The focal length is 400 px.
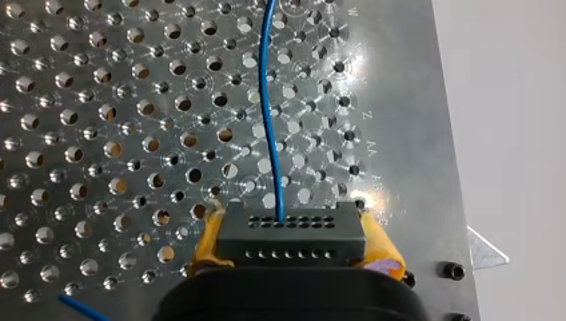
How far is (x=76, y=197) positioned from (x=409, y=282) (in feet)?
0.621

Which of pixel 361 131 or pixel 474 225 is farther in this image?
pixel 474 225

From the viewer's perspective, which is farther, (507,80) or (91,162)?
(507,80)

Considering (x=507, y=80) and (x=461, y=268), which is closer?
(x=461, y=268)

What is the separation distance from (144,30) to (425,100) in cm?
16.5

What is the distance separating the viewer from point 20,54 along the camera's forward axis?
0.704 feet

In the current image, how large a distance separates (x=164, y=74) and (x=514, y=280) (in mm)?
247

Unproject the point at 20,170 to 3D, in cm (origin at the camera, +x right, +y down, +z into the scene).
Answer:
(-13.9, -0.1, 21.2)

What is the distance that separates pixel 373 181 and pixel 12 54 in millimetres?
208

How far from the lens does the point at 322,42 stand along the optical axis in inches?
9.15

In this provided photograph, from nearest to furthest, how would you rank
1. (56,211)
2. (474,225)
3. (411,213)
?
(56,211), (411,213), (474,225)

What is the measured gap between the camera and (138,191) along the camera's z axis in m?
0.218

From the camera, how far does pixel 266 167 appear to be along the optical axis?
0.225m

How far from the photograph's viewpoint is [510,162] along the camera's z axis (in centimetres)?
25.9

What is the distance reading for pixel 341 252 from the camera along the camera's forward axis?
4.04 inches

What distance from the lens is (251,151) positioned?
22.6 centimetres

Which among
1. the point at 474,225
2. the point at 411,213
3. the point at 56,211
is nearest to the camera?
the point at 56,211

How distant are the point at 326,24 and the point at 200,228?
0.446 feet

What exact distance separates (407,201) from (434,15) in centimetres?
11.9

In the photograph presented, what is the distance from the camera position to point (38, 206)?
212 millimetres

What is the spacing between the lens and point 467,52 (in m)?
0.256

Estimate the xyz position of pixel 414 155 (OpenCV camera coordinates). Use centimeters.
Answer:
(7.6, -0.9, 23.6)

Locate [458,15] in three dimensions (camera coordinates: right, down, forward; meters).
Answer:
(0.109, -0.098, 0.254)
